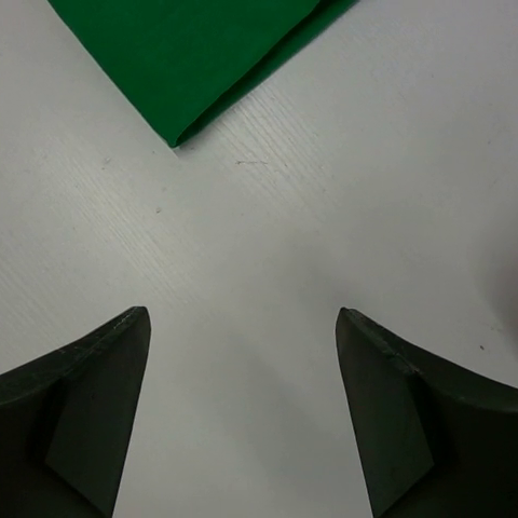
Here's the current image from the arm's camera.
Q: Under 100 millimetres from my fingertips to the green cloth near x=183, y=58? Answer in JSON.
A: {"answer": false}
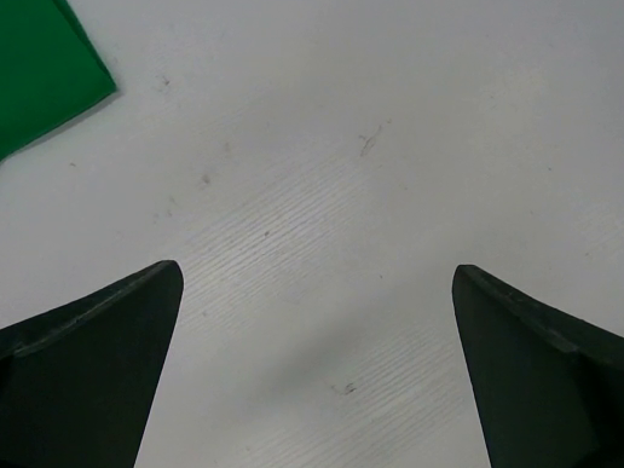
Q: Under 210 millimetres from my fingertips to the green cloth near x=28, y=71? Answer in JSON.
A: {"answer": false}
